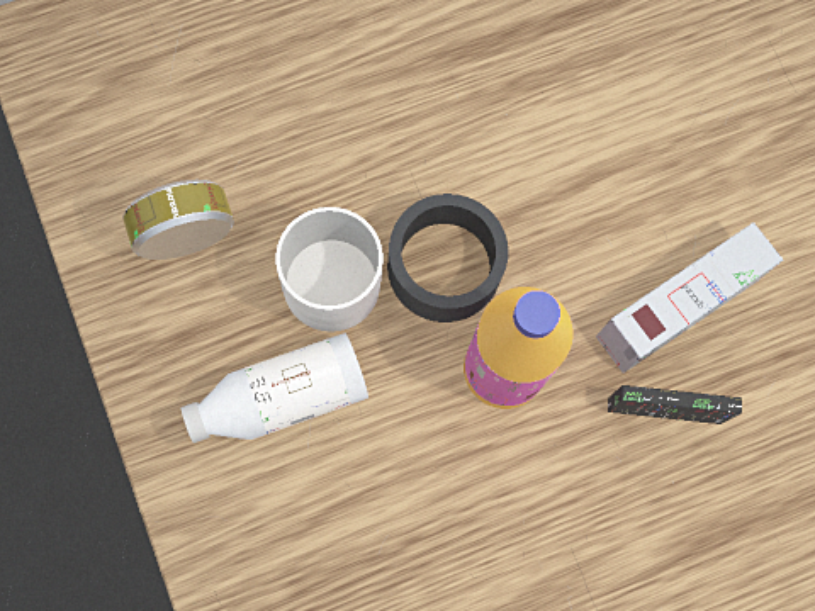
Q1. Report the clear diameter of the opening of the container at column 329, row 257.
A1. Around 3.0 inches

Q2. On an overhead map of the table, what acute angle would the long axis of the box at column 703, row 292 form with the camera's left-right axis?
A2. Around 35 degrees

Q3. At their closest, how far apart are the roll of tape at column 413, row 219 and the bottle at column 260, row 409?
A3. Around 2.2 inches

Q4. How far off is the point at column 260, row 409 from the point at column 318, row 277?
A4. Around 5.3 inches

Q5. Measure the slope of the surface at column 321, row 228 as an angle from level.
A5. Around 89 degrees

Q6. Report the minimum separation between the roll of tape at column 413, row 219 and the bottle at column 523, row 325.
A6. Around 0.7 inches

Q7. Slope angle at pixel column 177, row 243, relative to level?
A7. Around 90 degrees

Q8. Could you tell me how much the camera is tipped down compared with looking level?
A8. Around 75 degrees

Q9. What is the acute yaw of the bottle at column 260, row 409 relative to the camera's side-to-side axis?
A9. Around 20 degrees

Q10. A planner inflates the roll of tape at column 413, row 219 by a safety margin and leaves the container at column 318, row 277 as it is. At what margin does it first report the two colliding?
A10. Around 0.3 inches

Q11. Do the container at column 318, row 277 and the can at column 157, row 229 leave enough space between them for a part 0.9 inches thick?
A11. Yes

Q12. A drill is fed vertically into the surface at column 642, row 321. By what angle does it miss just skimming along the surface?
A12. Around 90 degrees

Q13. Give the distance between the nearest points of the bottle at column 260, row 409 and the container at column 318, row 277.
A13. Around 0.4 inches

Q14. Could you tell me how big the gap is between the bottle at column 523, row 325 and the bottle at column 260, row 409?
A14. Around 3.2 inches

